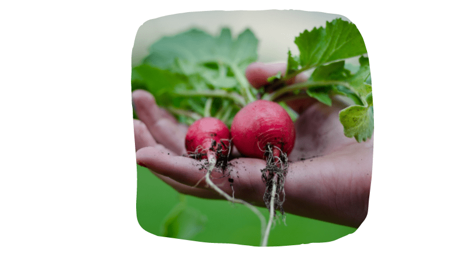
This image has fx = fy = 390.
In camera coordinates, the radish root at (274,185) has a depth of 18 cm.
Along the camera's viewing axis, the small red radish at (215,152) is 19 cm out.
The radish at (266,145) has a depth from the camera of 19 cm.
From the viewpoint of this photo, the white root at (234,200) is 18 cm away.
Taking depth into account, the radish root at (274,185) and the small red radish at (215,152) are 3 cm apart.
